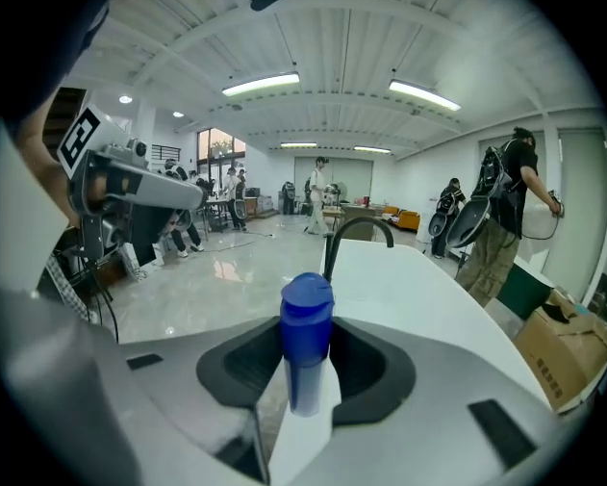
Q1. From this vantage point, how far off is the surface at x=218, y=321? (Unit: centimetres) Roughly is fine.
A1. Around 98 cm

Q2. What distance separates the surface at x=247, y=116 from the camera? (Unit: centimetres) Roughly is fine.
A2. Around 297 cm

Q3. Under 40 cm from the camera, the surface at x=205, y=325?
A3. No

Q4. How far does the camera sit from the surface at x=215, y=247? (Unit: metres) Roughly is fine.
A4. Around 2.46 m

